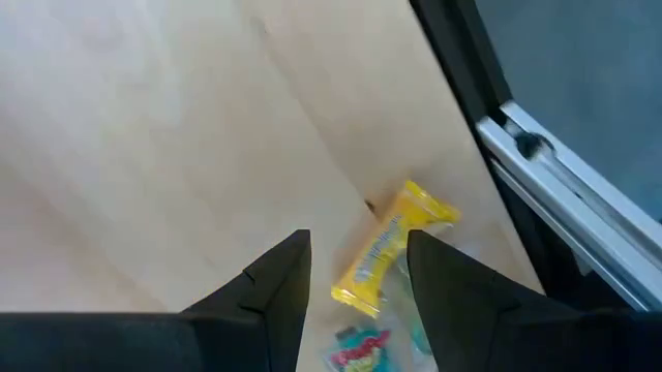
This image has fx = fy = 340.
The depth of the yellow candy @ (x=388, y=251) is 5.6 inches.
The point at (x=188, y=116) sits 4.5 inches from the camera.
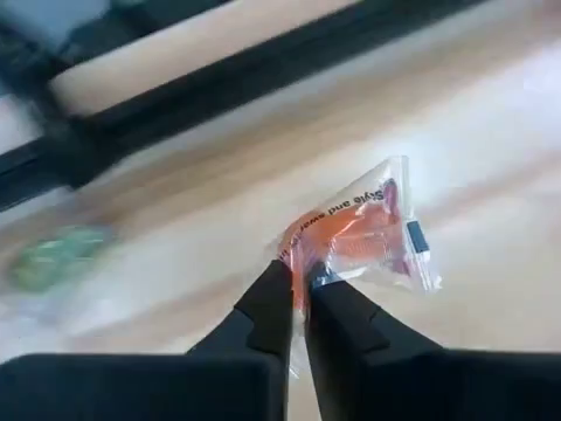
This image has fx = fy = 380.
The depth of the point at (x=237, y=290) is 7.6 inches.
The point at (x=340, y=47) sits 7.1 inches from the camera.
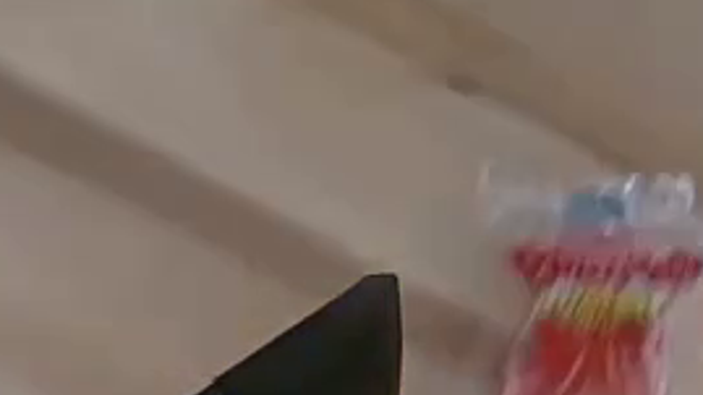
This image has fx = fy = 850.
The depth of the red-wrapped candy @ (x=584, y=357) is 4.9 inches.
The point at (x=6, y=108) sits 5.3 inches from the camera.
